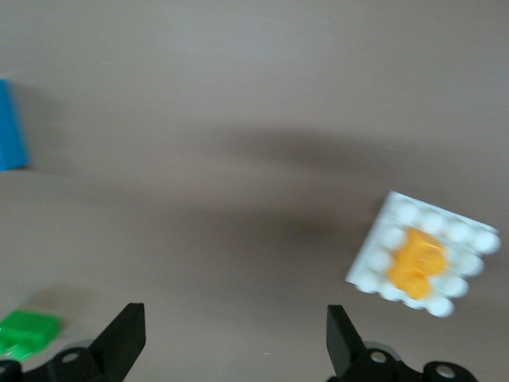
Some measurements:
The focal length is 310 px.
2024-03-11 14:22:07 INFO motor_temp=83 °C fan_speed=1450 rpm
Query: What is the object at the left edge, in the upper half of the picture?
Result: A blue block, partly out of view
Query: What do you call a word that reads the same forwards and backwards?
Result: A palindrome
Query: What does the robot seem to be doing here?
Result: Handling toy building bricks
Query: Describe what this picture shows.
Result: A black two-fingered gripper reaches in from the bottom of the view over a plain greyish surface. A few brightly coloured toy bricks lie around it, with one small piece sitting on a white studded one. Soft shadows fall across the surface and the picture is slightly blurry.
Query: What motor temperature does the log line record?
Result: The log line records a motor temperature of 83 °C.
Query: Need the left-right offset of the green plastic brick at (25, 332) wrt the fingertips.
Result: 300 mm left
